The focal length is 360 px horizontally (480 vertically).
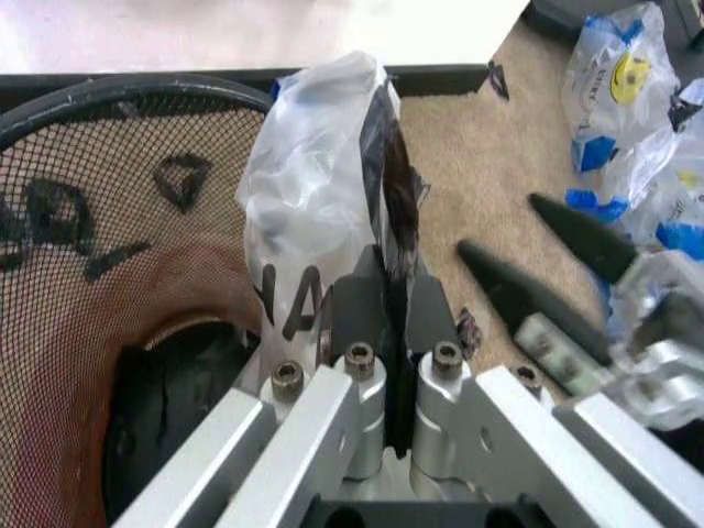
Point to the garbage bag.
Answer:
[314,187]

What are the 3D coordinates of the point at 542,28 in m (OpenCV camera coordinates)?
(0.451, -0.416, 0.833)

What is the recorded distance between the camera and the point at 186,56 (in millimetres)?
408

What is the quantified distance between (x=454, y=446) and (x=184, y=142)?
18.17 inches

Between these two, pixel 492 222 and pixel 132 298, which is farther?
pixel 492 222

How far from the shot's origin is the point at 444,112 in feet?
2.135

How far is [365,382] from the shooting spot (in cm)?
8.5

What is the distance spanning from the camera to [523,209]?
65.4 centimetres

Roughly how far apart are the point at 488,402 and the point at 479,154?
641mm

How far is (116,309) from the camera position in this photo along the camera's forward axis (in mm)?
382

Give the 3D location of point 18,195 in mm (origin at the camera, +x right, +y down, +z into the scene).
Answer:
(-345, -54, 368)

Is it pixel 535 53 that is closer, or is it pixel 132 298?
pixel 132 298

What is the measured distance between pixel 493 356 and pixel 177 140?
0.490 meters

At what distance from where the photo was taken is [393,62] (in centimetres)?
54.9

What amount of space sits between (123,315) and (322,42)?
345mm

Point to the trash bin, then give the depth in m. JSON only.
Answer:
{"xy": [78, 231], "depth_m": 0.380}

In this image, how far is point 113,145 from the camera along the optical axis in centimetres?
41.8

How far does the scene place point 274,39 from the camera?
17.21 inches

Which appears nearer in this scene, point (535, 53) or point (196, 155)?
point (196, 155)
